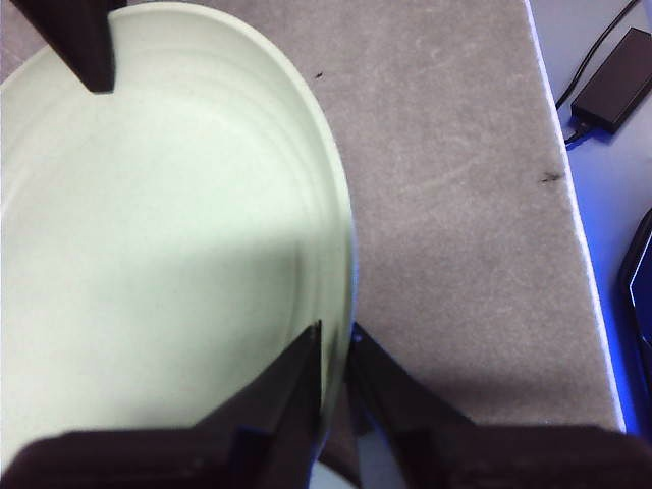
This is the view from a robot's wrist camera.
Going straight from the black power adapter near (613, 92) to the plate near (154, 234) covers 111.2 centimeters.
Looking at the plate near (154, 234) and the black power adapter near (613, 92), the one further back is the black power adapter.
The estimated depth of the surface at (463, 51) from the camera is 26.2 centimeters.
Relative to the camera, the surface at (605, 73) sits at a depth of 101.4 centimeters.
